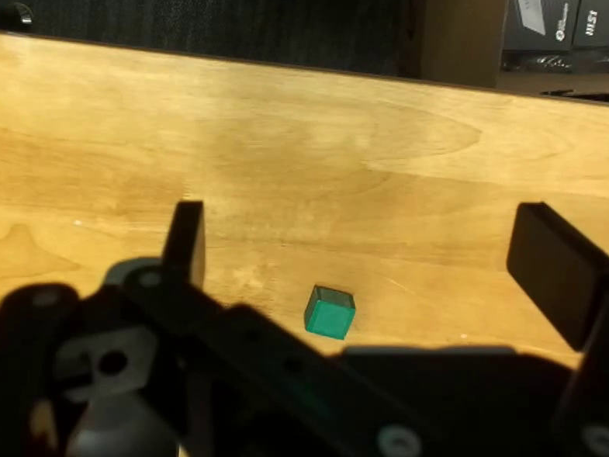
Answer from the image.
The green block @ (330, 310) has a width of 3.9 cm.
Relative to the camera, the green block @ (330, 310) sits at a depth of 47.7 cm.
